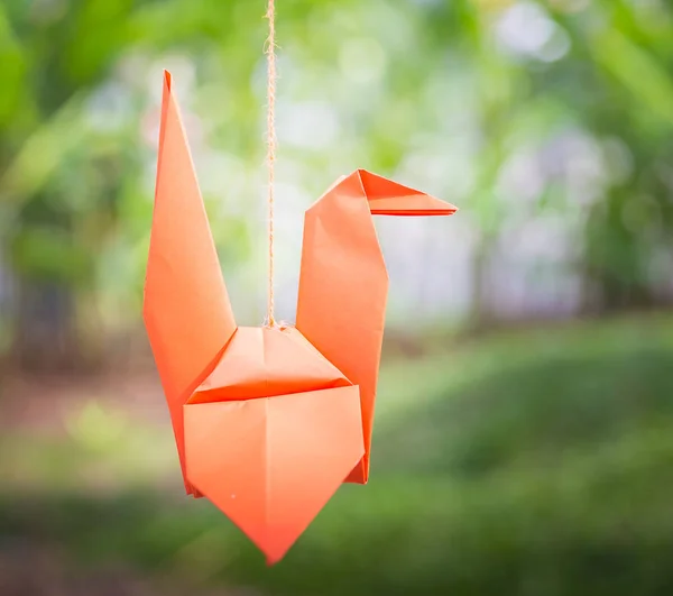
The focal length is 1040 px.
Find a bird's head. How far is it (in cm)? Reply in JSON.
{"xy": [400, 199], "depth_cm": 28.2}
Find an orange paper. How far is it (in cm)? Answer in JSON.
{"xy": [272, 376], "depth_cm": 24.7}
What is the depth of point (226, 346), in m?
0.261
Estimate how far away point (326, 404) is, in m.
0.253
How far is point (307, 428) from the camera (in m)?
0.247
